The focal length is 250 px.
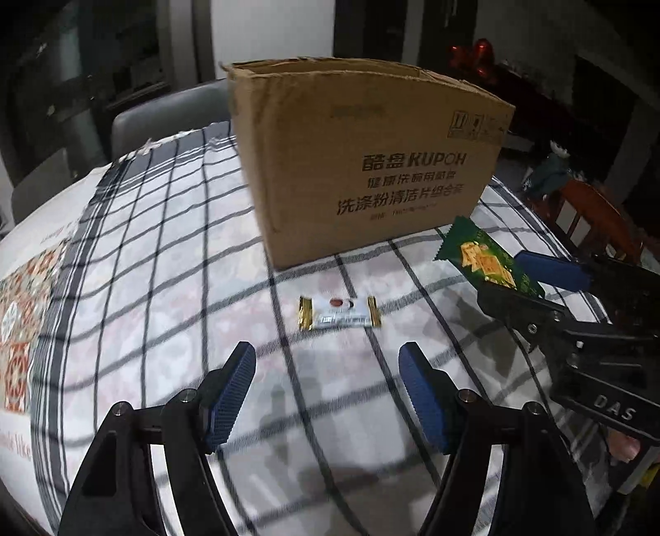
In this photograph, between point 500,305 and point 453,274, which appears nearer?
point 500,305

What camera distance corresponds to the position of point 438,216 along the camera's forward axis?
233 millimetres

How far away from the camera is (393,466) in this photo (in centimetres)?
12.1

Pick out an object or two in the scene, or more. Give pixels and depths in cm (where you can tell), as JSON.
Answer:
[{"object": "checked cloth", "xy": [165, 268], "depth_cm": 20.7}, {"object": "patterned mat", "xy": [25, 297]}, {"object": "wooden chair", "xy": [598, 219]}, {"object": "packet", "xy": [487, 260], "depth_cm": 12.2}, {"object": "box", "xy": [371, 165], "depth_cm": 15.4}]

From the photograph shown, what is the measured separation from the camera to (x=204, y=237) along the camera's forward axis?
233 millimetres

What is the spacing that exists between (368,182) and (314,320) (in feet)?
0.343

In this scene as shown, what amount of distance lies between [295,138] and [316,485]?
7.80 inches

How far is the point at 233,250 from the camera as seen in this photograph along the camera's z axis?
22.2cm

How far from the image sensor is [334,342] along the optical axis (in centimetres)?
17.3

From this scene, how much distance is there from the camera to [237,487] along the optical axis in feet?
0.357

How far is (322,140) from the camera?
0.127 m

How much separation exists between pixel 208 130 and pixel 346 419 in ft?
1.938

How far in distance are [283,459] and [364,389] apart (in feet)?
0.226

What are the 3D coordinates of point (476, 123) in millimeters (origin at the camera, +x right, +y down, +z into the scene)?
(118, -125, 147)

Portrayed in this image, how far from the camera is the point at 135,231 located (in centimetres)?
24.1

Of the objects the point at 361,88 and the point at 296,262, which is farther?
the point at 296,262

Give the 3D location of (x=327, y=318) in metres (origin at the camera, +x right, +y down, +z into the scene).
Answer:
(0.000, 0.027, 0.175)

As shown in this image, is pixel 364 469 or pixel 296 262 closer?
pixel 364 469
